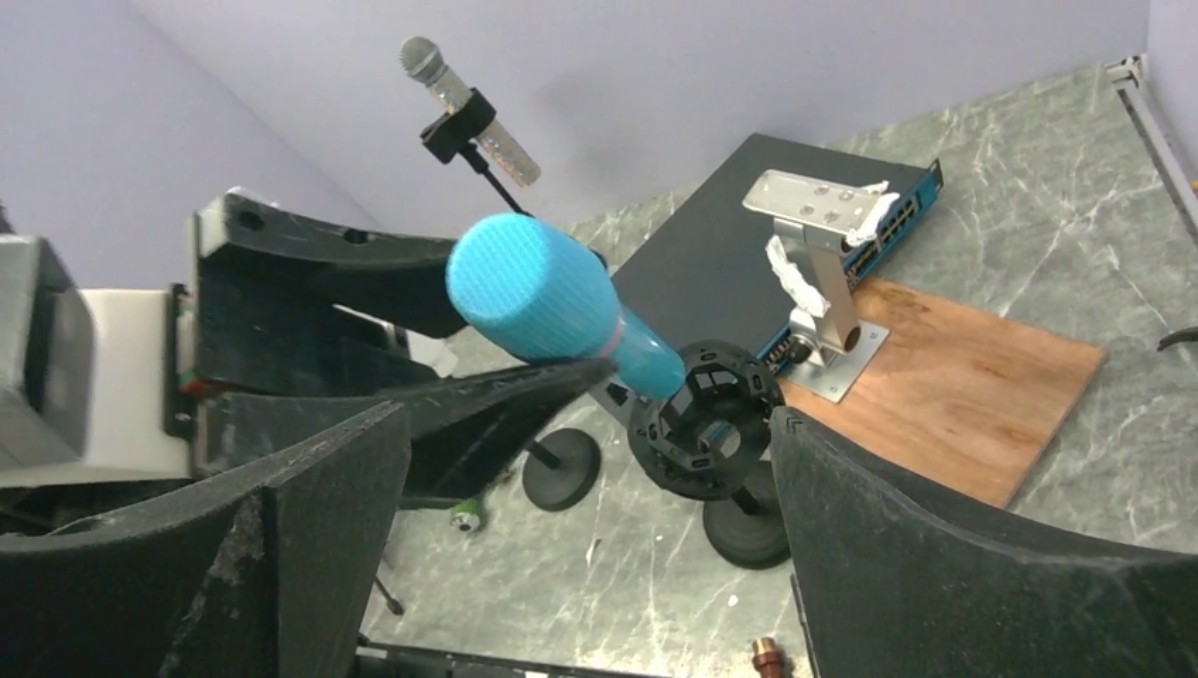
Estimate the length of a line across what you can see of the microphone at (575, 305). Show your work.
Real size ≈ 3.8 cm
Endpoints: (536, 361), (604, 264)
Size in pixels = √((604 - 536)² + (361 - 264)²) = 118 px
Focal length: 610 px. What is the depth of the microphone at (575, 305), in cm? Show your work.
Distance = focal length · real size / size in pixels = 610 · 3.8 / 118 = 19.6 cm
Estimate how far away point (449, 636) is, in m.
0.728
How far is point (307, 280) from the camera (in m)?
0.203
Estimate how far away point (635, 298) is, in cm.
81.6
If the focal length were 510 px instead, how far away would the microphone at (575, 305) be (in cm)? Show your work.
Distance = focal length · real size / size in pixels = 510 · 3.8 / 118 = 16.4 cm
